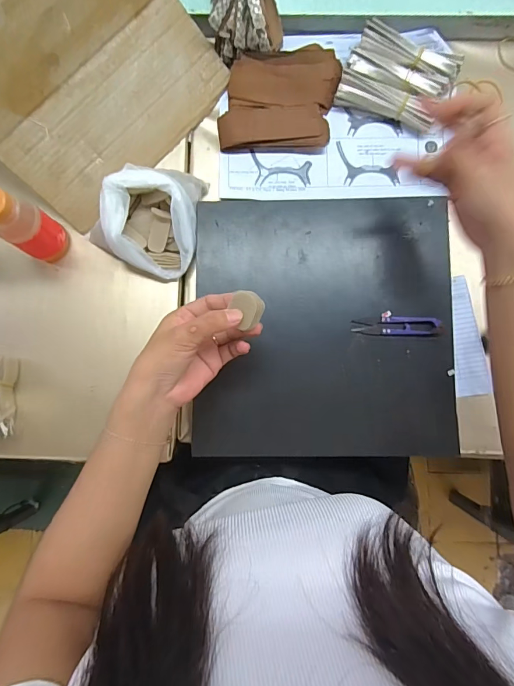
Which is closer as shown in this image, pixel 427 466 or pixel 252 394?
pixel 252 394

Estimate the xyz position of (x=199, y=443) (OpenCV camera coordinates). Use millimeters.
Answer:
(-65, 114, 432)

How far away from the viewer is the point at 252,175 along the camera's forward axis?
0.483m

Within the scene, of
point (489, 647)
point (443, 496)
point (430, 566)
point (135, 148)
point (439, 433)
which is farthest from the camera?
point (443, 496)

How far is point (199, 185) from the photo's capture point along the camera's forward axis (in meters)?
0.464

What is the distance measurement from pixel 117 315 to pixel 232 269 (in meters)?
0.155

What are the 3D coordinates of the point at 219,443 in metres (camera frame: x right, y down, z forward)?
(-0.041, 0.112, 0.424)

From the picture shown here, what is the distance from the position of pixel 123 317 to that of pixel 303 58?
0.385 metres

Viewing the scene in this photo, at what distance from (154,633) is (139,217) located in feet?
1.329

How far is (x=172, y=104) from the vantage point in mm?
474

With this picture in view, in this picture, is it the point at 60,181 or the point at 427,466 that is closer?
the point at 60,181

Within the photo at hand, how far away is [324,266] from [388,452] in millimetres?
222

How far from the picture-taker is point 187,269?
1.552ft

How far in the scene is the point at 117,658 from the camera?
7.52 inches

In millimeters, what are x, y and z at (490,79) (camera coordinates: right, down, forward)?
(297, -334, 482)

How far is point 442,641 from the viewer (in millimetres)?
168

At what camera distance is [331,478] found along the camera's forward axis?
0.468 m

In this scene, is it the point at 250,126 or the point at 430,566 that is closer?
the point at 430,566

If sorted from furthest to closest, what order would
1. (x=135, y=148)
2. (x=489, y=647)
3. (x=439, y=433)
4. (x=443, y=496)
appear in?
(x=443, y=496)
(x=135, y=148)
(x=439, y=433)
(x=489, y=647)

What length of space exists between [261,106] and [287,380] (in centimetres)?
34.8

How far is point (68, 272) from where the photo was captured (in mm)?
476

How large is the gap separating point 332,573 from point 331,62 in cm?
53.9

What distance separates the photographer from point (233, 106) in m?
0.486
